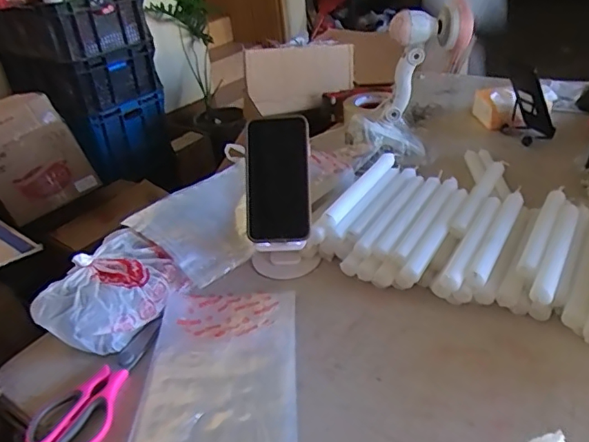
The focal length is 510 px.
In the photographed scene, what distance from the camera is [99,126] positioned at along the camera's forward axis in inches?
76.56

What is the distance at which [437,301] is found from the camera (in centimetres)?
60.1

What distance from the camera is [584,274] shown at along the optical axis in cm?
56.6

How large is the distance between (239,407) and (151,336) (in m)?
0.157

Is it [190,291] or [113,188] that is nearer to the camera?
[190,291]

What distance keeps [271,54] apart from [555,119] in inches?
27.57

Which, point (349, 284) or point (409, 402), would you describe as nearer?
point (409, 402)

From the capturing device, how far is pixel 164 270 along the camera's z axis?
626 mm

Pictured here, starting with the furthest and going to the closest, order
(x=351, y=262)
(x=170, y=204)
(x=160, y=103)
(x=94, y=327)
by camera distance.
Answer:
(x=160, y=103) > (x=170, y=204) > (x=351, y=262) > (x=94, y=327)

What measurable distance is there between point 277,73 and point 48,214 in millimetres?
816

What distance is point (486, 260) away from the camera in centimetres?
57.6

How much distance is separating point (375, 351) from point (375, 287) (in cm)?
10.6

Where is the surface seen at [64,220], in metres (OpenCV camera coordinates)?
(-0.719, -0.002, 1.606)

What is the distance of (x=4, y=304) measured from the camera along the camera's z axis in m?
1.326

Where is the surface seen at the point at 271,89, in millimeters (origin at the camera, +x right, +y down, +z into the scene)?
(-61, -353, 1360)

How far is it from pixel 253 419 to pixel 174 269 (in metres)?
0.219

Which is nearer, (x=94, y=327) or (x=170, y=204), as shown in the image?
(x=94, y=327)

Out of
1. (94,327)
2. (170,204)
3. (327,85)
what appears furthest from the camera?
(327,85)

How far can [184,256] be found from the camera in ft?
2.068

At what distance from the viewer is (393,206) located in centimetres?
69.4

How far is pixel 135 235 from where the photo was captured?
65.3cm

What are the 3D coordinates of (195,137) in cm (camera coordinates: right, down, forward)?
(-48.1, -40.7, 248.7)

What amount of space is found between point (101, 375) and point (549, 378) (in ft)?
1.521
